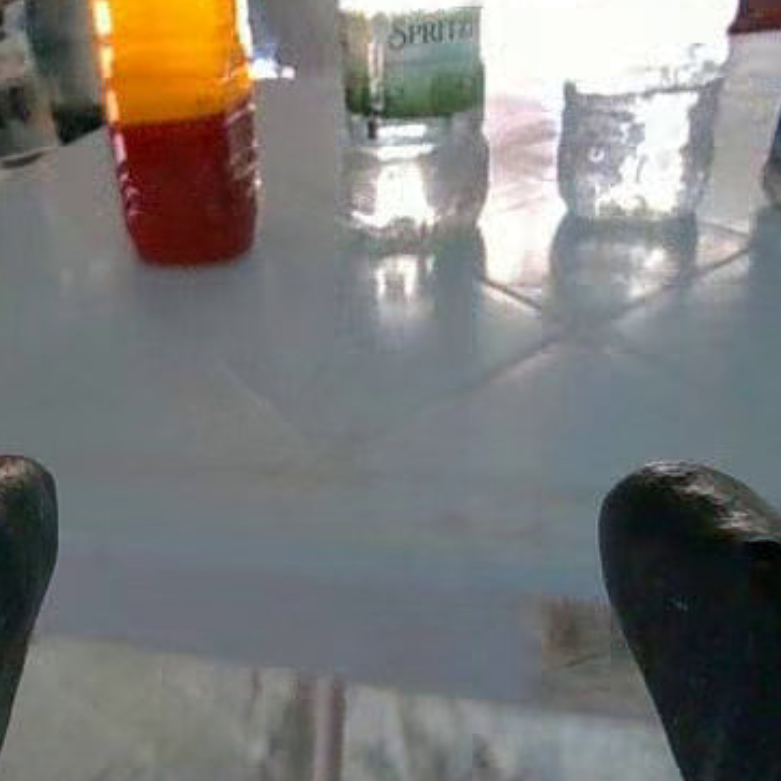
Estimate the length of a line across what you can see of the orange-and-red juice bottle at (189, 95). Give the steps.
Physical size ≈ 6.1 cm
Opposite edges: (106, 108), (254, 86)
Apparent size = √((254 - 106)² + (108 - 86)²) = 150 px
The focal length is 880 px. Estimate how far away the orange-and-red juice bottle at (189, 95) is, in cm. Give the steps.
Depth = focal length · physical size / apparent size = 880 · 6.1 / 150 = 35.8 cm
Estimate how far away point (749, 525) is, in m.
0.078
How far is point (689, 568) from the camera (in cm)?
8.3
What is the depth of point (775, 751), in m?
0.069
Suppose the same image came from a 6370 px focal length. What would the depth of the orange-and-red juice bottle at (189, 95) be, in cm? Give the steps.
Depth = focal length · physical size / apparent size = 6370 · 6.1 / 150 = 259.0 cm
